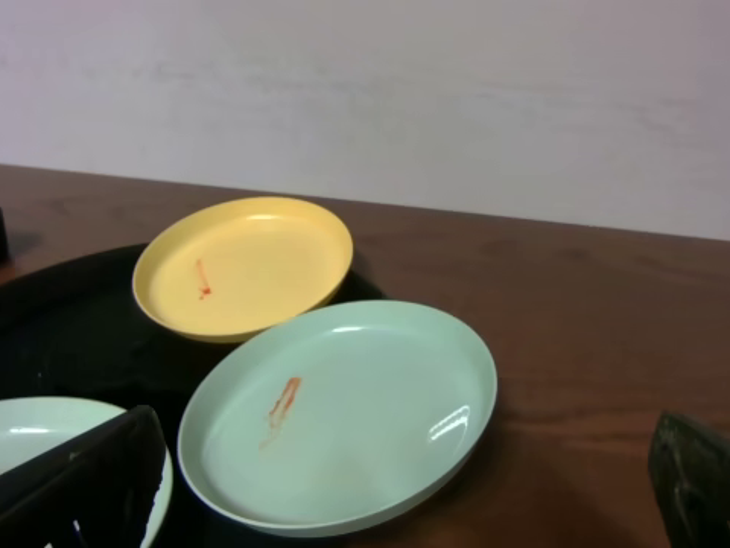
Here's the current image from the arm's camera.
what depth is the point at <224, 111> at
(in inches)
24.0 in
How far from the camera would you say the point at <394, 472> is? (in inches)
10.4 in
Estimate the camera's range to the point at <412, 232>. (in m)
0.562 m
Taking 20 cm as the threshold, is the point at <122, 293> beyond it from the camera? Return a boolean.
true
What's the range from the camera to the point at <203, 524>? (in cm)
26.0 cm
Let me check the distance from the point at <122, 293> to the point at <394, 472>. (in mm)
304 mm
